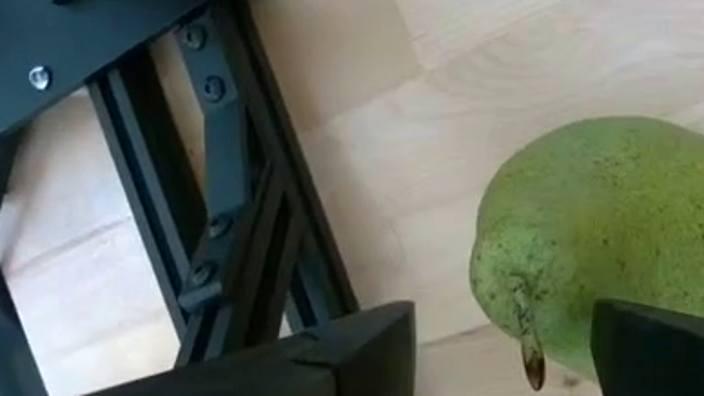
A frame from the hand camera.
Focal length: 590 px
Q: Point x=40, y=184: less than 10cm from camera? Yes or no?
A: No
Q: what is distance of point x=39, y=226 to the camera
Give it in cm. Use a full sentence.
A: In this image, the depth of point x=39, y=226 is roughly 24.3cm.
Q: what's the real distance point x=334, y=266 to point x=543, y=0
Give it in cm. Use a full sentence.
A: Point x=543, y=0 lies at a distance from point x=334, y=266 of about 9.6cm.
Q: How far is point x=334, y=266 from where the picture was taken? Give it in cm. Use a full sentence.
A: Along the camera's viewing axis, point x=334, y=266 is 18.1cm out.
